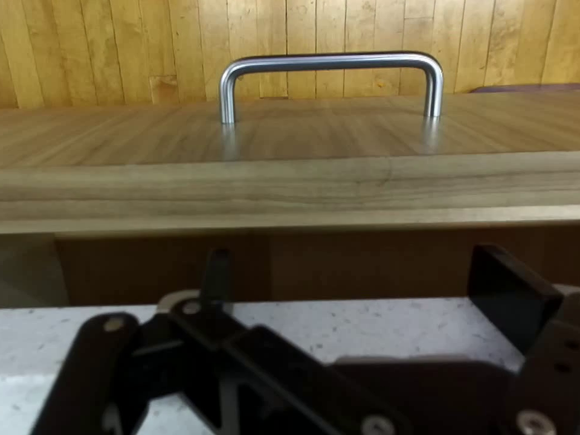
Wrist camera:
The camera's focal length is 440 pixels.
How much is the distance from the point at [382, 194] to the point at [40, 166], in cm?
Around 12 centimetres, point to point.
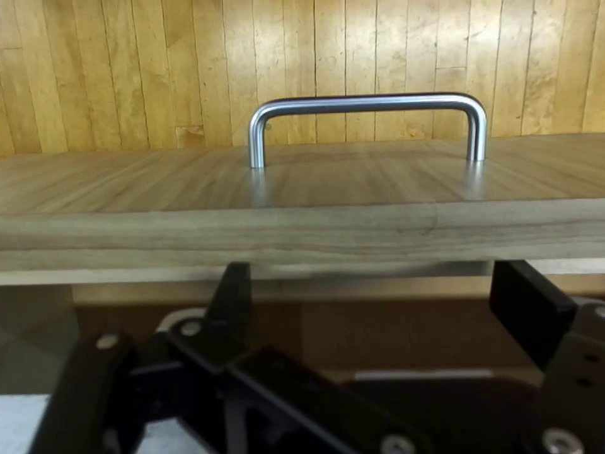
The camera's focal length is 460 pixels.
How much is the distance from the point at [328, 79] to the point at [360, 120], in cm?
Around 10 centimetres, point to point.
